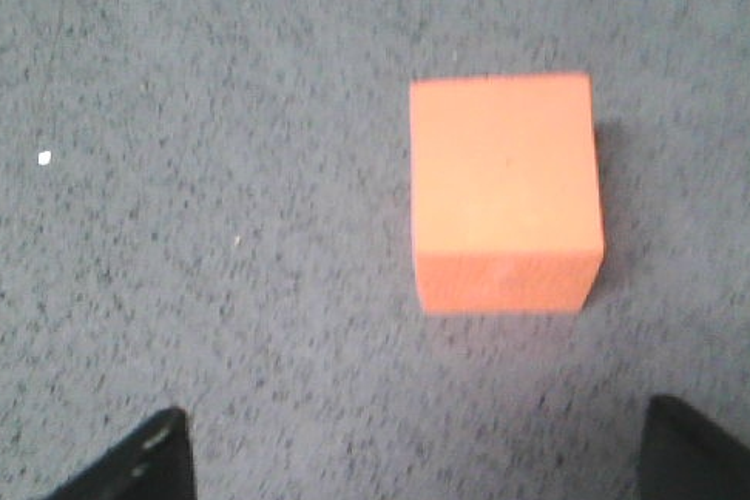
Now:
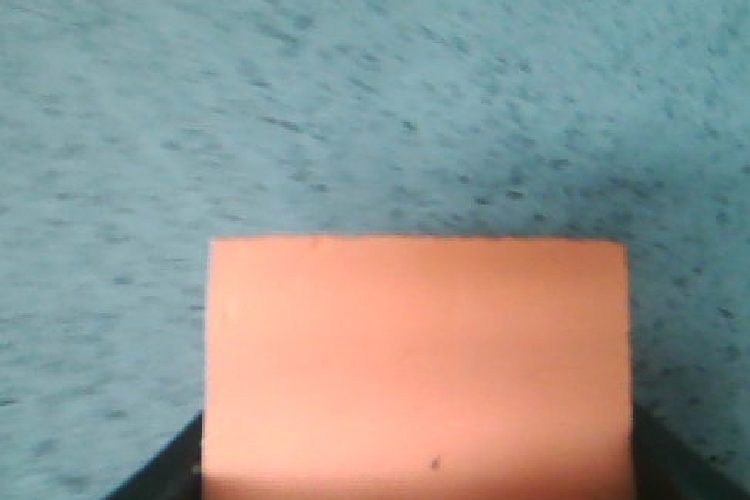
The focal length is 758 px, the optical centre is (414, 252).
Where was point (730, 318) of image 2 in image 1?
[685, 178]
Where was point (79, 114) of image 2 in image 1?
[294, 85]
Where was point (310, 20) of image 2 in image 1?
[423, 27]
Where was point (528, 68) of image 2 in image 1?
[555, 46]
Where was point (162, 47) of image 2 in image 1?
[338, 46]
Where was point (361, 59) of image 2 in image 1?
[454, 47]
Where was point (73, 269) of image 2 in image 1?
[295, 165]
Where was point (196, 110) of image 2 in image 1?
[359, 79]
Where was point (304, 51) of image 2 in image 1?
[420, 44]
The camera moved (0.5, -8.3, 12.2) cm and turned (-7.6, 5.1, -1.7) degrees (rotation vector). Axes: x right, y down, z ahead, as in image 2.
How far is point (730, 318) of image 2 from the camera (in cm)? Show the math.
Match in image 1: (685, 178)
Lens distortion: small
With the camera's turn undone = (685, 178) rotated by (7.6, -5.1, 1.7) degrees = (619, 85)
Parallax in y = 85 - 318 = -233 px
Pixels from centre = 85 - 252 = -167 px
Depth = (focal length × move down - pixels from centre × move ahead) / parallax = (758 × (-8.3) - (-167) × 12.2) / (-233) = (-6291.4 - (-2037.4)) / (-233) = -4254 / (-233) = 18.3 cm
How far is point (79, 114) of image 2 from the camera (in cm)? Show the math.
Match in image 1: (294, 85)
Lens distortion: small
With the camera's turn undone = (294, 85) rotated by (7.6, -5.1, 1.7) degrees = (224, -33)
Parallax in y = -33 - 114 = -147 px
Pixels from centre = -33 - 252 = -285 px
Depth = (focal length × move down - pixels from centre × move ahead) / parallax = (758 × (-8.3) - (-285) × 12.2) / (-147) = (-6291.4 - (-3477)) / (-147) = -2814.4 / (-147) = 19.1 cm
